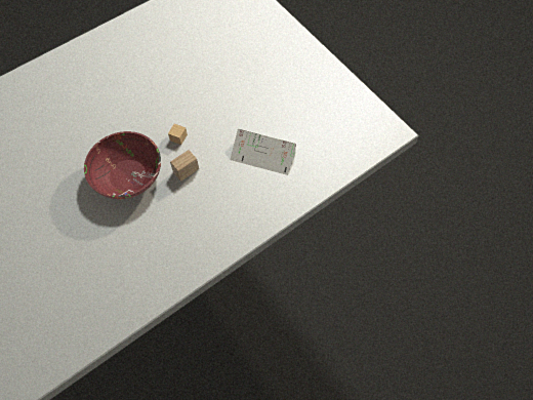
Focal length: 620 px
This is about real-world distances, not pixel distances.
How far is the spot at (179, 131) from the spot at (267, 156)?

174mm

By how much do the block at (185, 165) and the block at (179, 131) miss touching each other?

40mm

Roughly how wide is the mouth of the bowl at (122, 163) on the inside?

132mm

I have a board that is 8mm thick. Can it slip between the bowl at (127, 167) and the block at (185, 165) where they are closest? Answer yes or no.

yes

